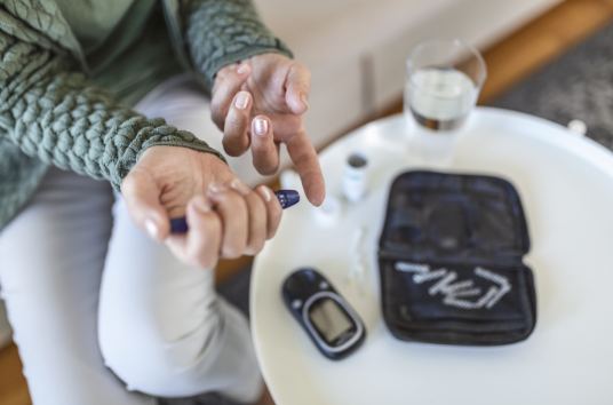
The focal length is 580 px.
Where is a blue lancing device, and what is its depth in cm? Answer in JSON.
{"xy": [280, 196], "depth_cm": 43.1}
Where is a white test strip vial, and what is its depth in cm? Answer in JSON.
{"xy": [356, 176], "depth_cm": 59.2}
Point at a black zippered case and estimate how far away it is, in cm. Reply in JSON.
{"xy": [456, 261], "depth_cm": 54.7}
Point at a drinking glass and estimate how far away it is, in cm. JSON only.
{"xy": [443, 84], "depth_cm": 62.2}
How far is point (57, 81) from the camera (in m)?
0.506
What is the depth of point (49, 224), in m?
0.555
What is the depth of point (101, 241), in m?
0.581
